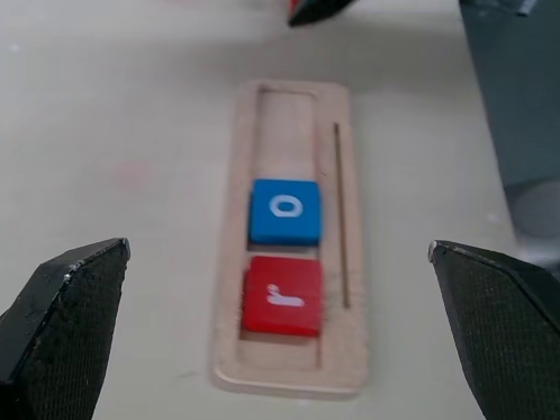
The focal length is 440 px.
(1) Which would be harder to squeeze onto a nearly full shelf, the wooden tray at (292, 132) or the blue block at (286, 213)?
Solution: the wooden tray
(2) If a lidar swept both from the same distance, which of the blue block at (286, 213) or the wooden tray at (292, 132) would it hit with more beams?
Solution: the wooden tray
